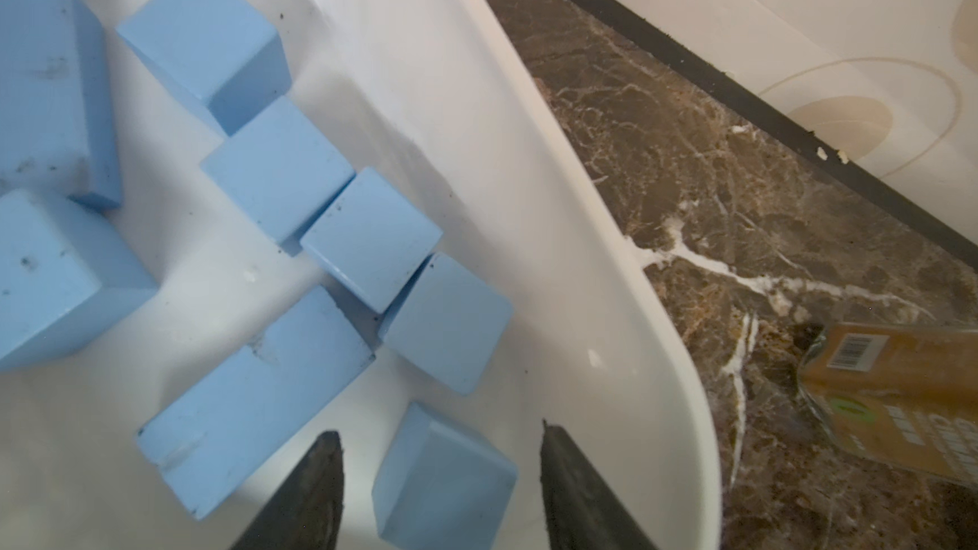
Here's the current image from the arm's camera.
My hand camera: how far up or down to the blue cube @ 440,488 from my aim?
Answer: The blue cube @ 440,488 is 0.6 in down.
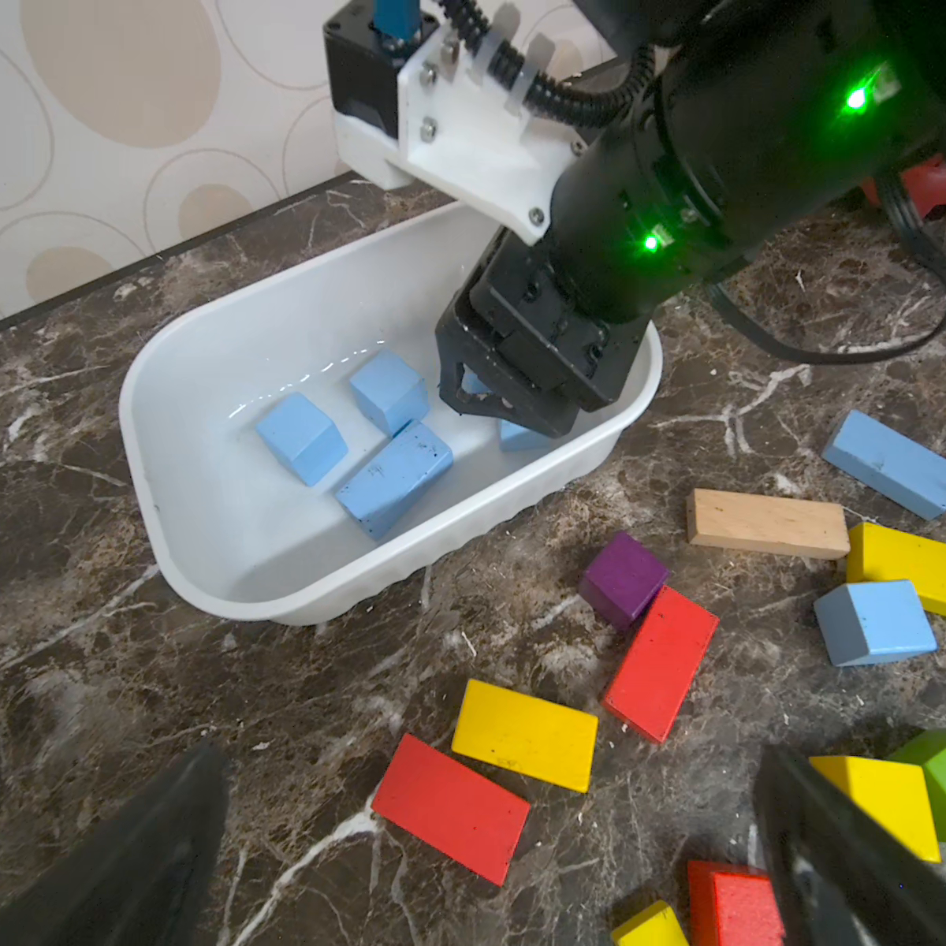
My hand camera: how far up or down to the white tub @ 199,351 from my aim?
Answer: The white tub @ 199,351 is 0.6 in up.
